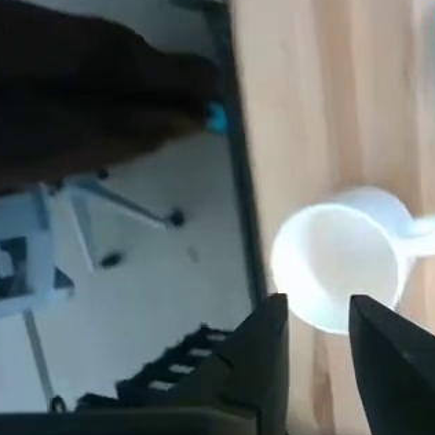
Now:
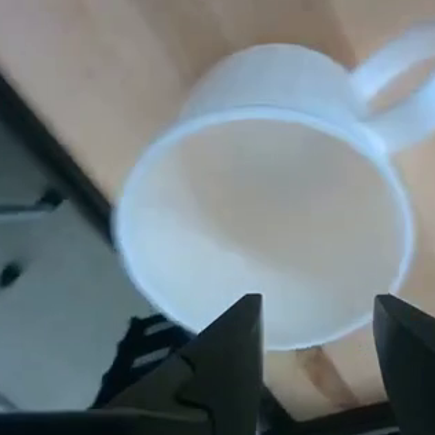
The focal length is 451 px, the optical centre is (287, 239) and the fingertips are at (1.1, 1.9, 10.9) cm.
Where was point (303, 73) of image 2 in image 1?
[390, 208]
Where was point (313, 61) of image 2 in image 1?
[397, 205]
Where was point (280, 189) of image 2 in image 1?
[356, 262]
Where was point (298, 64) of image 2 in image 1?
[390, 203]
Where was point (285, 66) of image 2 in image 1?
[384, 202]
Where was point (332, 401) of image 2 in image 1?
[319, 429]
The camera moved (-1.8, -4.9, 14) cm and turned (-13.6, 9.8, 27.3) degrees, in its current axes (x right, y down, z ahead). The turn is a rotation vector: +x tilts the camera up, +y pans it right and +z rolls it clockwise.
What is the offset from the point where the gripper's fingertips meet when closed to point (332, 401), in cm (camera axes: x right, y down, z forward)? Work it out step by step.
In image 1: (319, 429)
Lens distortion: small
Without the rotation = (319, 429) rotated by (13.6, -9.8, -27.3) degrees = (298, 299)
Parallax in y = 299 - 401 = -102 px
Pixels from centre = 299 - 239 = 60 px
Depth = (focal length * move down - pixels from centre * move ahead) / parallax = (451 * (-4.9) - 60 * 14) / (-102) = (-2209.9 - 840) / (-102) = -3049.9 / (-102) = 29.9 cm
Right of the camera = (x - centre x) * depth / focal length = (332 - 287) * 29.9 / 451 = 3.0 cm
Down from the camera = (y - centre y) * depth / focal length = (401 - 239) * 29.9 / 451 = 10.7 cm
Offset = (right, down, depth) - fingertips = (3.0, 10.7, 29.9) - (1.1, 1.9, 10.9) = (1.9, 8.8, 19.0) cm
Between the fingers? no
